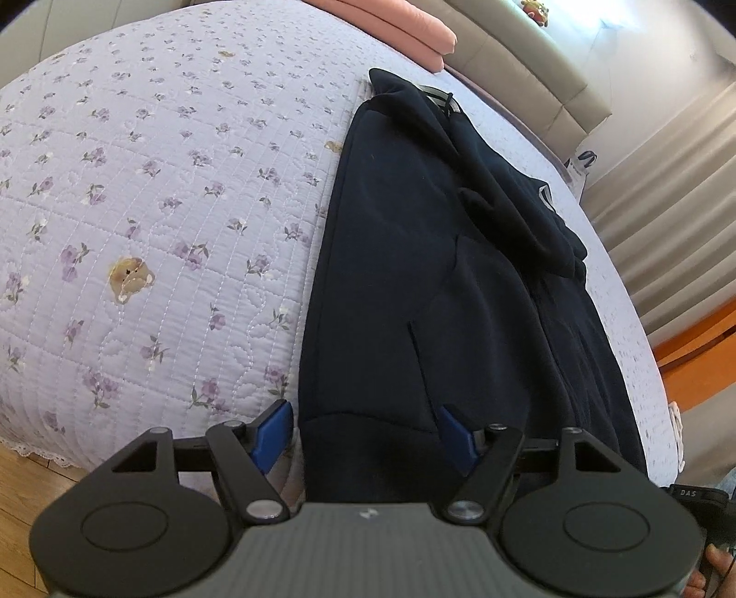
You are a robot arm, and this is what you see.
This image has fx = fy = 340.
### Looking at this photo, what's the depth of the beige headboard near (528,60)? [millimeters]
1359 mm

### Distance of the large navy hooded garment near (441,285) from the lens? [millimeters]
229 mm

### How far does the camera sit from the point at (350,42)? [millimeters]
626 mm

